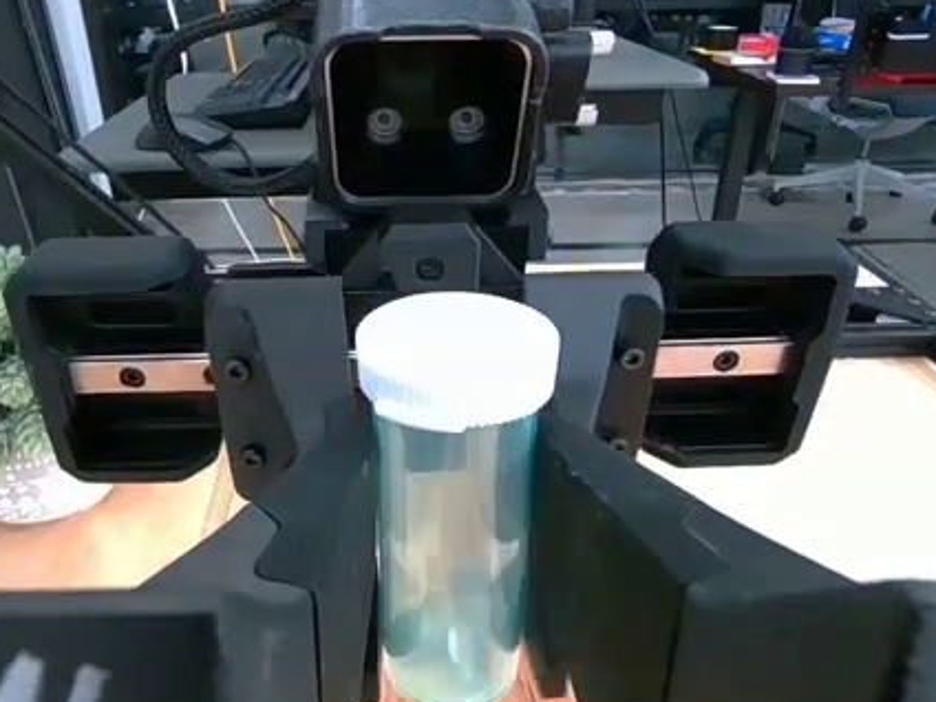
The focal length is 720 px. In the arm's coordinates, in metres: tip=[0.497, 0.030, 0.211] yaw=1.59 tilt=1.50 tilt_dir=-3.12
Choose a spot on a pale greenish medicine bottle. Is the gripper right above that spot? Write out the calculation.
Pale greenish medicine bottle: at (458, 349)
Where the gripper would land: (465, 438)
Offset right in the picture ≈ -0.002 m
Offset up in the picture ≈ -0.006 m (measured parallel to the ground, though from here the point appears above the landing spot)
Picture right, in the arm's axes = (cos(yaw), sin(yaw)) = (cos(1.59), sin(1.59)) = (-0.019, 1.000)
Picture up, in the arm's axes = (-sin(yaw), cos(yaw)) = (-1.000, -0.019)
Move = offset right * picture right + offset up * picture up = -0.002 * (-0.019, 1.000) + (-0.006) * (-1.000, -0.019) = (0.006, -0.002) m
Target = tip + move = (0.497, 0.030) + (0.006, -0.002) = (0.503, 0.028) m
Length of the move = sqrt(0.006^2 + (-0.002)^2) = 0.006 m
Lined up (within 0.02 m)? 0.006 < 0.02, so yes
